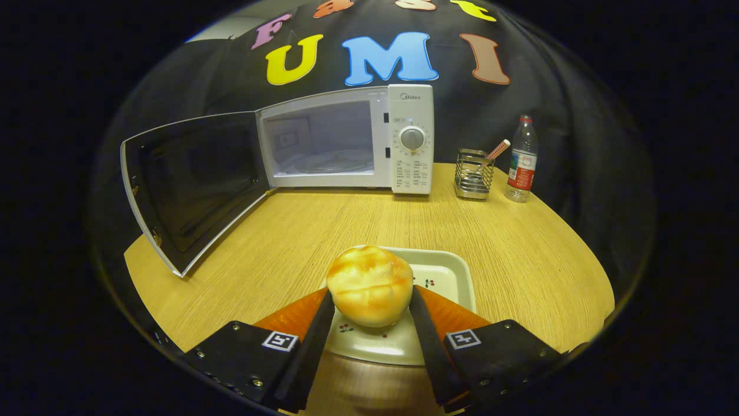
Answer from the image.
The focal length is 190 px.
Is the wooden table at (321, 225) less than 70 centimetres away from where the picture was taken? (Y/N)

Y

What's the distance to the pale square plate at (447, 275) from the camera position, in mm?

~183 millimetres

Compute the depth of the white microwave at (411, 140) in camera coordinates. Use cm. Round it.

~30 centimetres

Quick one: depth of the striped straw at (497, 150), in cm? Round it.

~27 centimetres

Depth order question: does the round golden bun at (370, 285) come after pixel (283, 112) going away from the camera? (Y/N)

N

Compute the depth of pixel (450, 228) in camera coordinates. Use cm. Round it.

~28 centimetres

